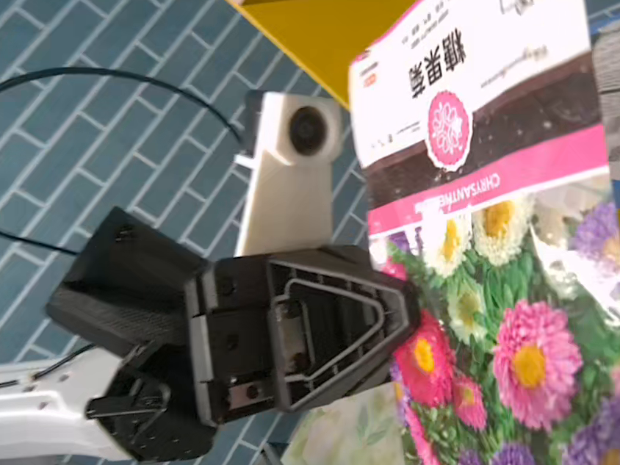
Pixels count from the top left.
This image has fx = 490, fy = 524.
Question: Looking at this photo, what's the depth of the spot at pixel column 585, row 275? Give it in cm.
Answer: 10.9

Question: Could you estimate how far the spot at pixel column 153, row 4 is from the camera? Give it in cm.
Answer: 80.8

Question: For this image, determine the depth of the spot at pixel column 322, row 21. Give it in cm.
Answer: 46.2

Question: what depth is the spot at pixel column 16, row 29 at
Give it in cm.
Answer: 76.3

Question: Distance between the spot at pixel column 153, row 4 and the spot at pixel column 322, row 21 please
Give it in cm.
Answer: 43.9

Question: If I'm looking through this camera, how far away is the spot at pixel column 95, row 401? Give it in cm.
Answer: 34.0

